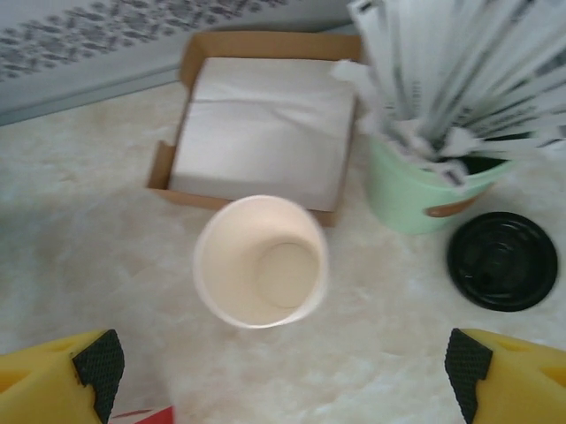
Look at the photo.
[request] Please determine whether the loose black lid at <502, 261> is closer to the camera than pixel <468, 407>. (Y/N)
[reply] N.
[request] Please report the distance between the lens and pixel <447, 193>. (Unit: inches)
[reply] Around 9.7 inches.
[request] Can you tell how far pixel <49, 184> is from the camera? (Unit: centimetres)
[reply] Around 47.4 centimetres.
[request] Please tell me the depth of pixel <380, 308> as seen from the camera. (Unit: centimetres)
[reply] Around 35.3 centimetres.
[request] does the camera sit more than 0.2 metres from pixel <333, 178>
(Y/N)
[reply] Y.
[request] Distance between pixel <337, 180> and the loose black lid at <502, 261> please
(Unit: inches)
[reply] Around 7.0 inches.
